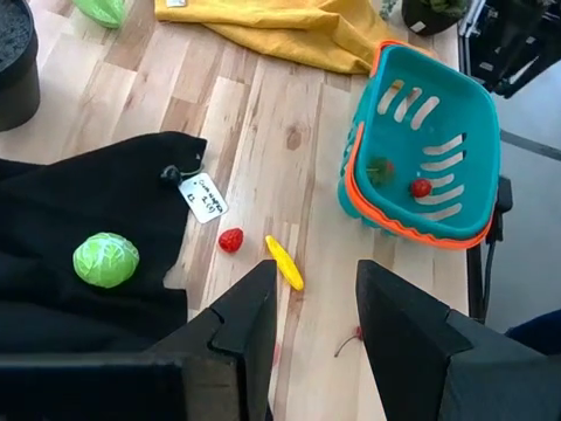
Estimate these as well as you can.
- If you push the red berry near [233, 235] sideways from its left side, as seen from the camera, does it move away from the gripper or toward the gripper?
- toward the gripper
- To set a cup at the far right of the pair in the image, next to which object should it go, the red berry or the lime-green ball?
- the red berry
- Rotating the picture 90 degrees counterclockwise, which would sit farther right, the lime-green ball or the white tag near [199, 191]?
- the lime-green ball
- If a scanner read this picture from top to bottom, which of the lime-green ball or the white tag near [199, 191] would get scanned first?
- the white tag
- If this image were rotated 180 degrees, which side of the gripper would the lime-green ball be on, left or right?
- right
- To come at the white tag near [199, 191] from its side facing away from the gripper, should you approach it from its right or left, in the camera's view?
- left
